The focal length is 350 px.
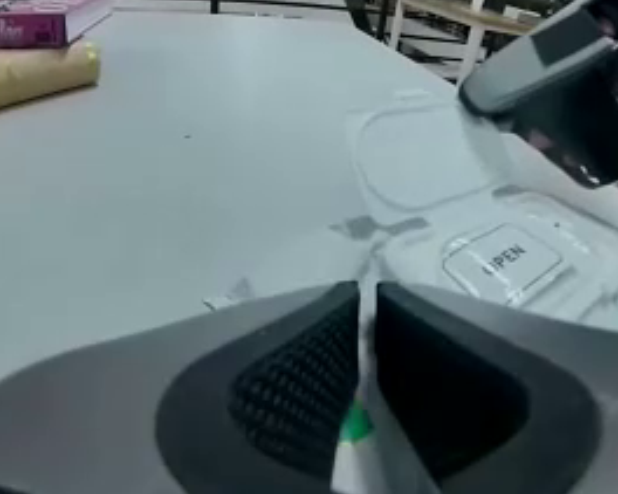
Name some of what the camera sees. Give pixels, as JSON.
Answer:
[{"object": "pack", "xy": [520, 263]}]

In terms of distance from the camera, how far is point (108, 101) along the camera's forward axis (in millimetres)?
289

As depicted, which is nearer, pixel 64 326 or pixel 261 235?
pixel 64 326

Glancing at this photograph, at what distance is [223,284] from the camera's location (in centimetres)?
16.9

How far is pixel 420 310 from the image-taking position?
96mm

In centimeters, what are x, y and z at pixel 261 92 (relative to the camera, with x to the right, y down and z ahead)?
(-5.3, -15.4, 33.9)

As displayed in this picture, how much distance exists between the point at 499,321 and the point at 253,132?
238 millimetres

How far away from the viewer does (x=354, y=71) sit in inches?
16.78

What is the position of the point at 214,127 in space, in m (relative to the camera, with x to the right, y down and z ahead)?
(-0.079, -0.092, 0.274)

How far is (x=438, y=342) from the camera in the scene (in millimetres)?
85

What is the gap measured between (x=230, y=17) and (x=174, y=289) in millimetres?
683

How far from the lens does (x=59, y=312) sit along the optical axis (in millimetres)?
147

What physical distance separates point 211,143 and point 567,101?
23.8 cm

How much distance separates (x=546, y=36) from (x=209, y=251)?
20.1 cm

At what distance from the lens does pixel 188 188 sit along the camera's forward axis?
0.708ft

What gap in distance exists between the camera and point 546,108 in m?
0.15

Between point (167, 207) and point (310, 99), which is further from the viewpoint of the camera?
point (310, 99)
